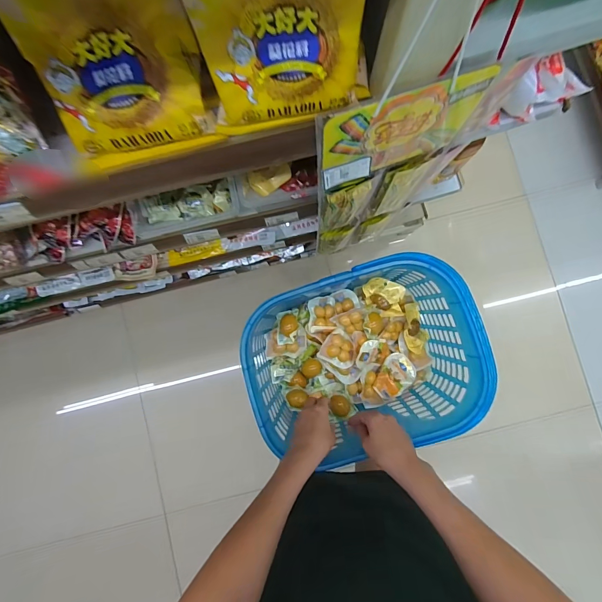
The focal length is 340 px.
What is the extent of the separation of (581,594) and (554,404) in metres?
0.675

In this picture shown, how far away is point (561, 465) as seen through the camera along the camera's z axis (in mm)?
1375

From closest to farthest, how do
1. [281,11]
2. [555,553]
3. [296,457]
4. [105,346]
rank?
[281,11]
[296,457]
[555,553]
[105,346]

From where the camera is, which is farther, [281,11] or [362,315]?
[362,315]

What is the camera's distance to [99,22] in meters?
0.262

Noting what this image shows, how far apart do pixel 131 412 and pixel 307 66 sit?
191.8 cm

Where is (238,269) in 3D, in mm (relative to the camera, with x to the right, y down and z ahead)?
(-196, -105, 1089)

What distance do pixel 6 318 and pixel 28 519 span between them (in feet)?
2.886

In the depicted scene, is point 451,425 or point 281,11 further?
point 451,425

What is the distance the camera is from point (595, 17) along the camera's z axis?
30.3 cm

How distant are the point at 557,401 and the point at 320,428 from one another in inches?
50.06

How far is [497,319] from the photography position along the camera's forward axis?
59.65 inches

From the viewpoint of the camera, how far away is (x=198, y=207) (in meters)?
0.549

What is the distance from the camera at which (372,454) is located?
20.67 inches

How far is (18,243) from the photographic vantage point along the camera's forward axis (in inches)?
22.86

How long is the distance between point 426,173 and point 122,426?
6.109 ft

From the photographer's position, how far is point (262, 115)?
1.023 ft

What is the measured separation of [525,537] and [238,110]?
75.85 inches

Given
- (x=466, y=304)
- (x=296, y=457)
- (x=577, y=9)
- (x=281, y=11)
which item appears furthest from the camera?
(x=466, y=304)

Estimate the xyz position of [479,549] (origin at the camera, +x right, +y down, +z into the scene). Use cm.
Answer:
(18.4, 25.3, 37.1)

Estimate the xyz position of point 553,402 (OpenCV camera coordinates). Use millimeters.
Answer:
(988, 391, 1366)

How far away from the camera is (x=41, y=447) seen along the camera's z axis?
59.51 inches

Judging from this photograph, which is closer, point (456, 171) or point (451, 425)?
point (451, 425)
